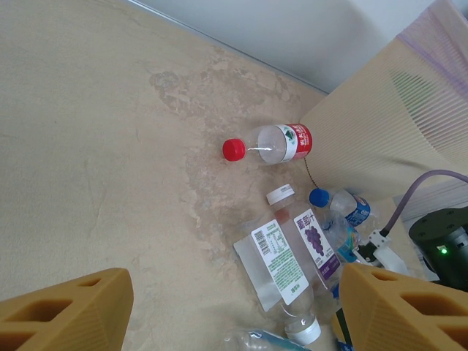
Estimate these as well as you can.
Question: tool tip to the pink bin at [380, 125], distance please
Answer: 432mm

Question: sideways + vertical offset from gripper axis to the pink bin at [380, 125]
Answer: right: 229mm, then down: 54mm

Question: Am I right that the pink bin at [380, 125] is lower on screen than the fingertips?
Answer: no

